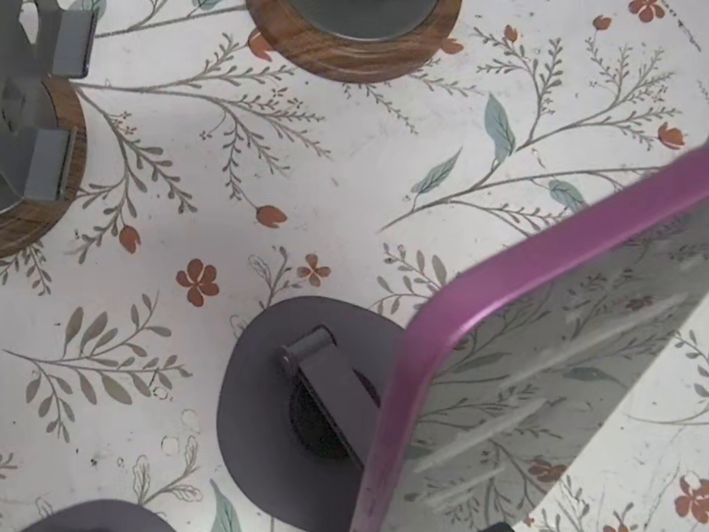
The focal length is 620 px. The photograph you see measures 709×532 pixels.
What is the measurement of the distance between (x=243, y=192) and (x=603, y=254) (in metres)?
0.167

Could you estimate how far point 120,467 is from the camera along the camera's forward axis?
201 mm

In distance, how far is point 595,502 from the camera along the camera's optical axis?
264 mm

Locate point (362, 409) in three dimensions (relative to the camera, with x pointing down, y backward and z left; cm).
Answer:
(4.6, -22.2, -0.2)

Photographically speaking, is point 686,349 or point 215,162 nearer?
point 215,162

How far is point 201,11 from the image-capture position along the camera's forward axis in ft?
0.912

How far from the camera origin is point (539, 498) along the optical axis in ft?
0.709

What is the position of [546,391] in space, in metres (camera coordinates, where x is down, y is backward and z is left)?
(0.024, -0.142, -0.035)

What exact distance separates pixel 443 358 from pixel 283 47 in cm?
20.8

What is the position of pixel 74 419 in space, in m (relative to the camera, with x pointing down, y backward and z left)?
(0.050, -0.200, 0.097)

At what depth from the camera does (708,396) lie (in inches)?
11.70

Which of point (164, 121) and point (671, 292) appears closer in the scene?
point (671, 292)

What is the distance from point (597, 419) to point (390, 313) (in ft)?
0.308

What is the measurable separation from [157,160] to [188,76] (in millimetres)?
39

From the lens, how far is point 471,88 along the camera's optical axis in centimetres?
31.1

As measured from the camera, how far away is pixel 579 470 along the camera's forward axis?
26.7cm

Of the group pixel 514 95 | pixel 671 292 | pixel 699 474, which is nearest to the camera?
pixel 671 292

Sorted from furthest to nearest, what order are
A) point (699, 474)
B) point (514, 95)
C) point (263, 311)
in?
point (514, 95)
point (699, 474)
point (263, 311)

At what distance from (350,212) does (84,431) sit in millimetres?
134

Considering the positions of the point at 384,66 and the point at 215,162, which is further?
the point at 384,66

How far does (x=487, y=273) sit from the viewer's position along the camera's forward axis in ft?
0.344

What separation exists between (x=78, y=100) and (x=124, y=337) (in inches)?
3.73

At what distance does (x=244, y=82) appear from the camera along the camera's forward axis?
0.274 m
